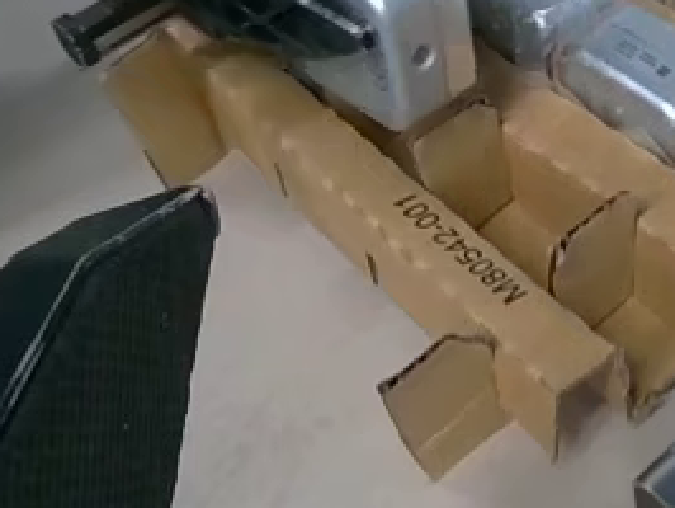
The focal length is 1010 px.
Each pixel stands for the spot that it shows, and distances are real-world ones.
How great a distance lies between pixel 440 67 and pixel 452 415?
7.9cm

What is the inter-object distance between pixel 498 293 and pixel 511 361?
0.016m

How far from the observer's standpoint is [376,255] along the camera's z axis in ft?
0.833

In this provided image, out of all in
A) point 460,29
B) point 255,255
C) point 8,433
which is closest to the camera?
point 8,433

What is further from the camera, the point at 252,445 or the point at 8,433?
the point at 252,445

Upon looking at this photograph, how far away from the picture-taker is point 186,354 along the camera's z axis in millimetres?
96

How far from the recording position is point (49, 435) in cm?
6.9

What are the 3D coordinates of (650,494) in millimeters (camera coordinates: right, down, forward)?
(59, 45, 189)

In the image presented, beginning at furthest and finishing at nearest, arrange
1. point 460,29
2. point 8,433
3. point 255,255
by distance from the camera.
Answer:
point 255,255, point 460,29, point 8,433

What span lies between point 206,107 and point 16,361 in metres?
0.246

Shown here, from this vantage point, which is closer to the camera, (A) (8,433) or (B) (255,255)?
(A) (8,433)

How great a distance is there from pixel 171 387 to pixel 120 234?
0.015 meters

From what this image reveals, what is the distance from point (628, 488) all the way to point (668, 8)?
5.18 inches

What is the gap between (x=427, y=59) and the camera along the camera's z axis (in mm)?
226

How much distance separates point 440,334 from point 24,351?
180 mm

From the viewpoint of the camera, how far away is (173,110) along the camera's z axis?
302 mm

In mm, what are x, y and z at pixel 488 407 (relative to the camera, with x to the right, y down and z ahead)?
(35, 35, 231)

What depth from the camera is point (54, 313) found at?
7.2cm

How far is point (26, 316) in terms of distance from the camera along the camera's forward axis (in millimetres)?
73

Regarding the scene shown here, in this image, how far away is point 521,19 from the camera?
261 mm

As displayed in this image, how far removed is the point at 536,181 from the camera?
0.250 metres

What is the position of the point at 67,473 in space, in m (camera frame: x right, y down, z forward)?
(-0.018, 0.014, 0.072)
